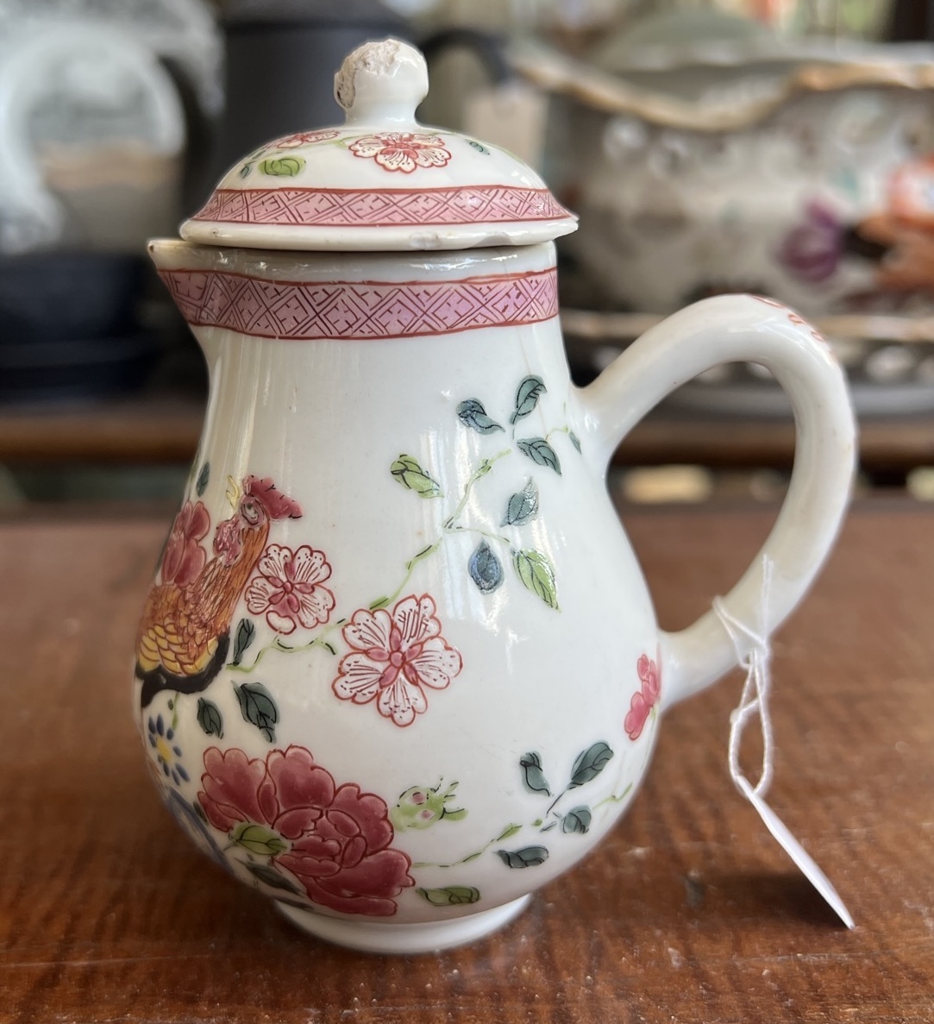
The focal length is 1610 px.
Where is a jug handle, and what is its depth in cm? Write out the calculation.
Position in the image: (810, 467)
Opposite edges: (730, 295), (736, 661)
Size in the image = √((736 - 730)² + (661 - 295)²) = 366 px
Real size ≈ 5.4 cm
Distance from the camera = focal length × real size / size in the image = 1610 × 5.4 / 366 = 23.8 cm
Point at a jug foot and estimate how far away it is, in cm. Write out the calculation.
Position in the image: (404, 932)
Opposite edges: (289, 920), (526, 905)
Size in the image = √((526 - 289)² + (920 - 905)²) = 237 px
Real size ≈ 3.5 cm
Distance from the camera = focal length × real size / size in the image = 1610 × 3.5 / 237 = 23.8 cm
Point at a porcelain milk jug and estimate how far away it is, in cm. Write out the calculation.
Position in the image: (423, 531)
Opposite edges: (410, 949), (416, 53)
Size in the image = √((416 - 410)² + (949 - 53)²) = 896 px
Real size ≈ 12.2 cm
Distance from the camera = focal length × real size / size in the image = 1610 × 12.2 / 896 = 21.9 cm
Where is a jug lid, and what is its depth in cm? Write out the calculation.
Position in the image: (378, 177)
Opposite edges: (222, 180), (535, 174)
Size in the image = √((535 - 222)² + (180 - 174)²) = 313 px
Real size ≈ 4.2 cm
Distance from the camera = focal length × real size / size in the image = 1610 × 4.2 / 313 = 21.6 cm
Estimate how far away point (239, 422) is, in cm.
22.7
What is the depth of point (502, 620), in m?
0.218
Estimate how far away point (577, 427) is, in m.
0.236
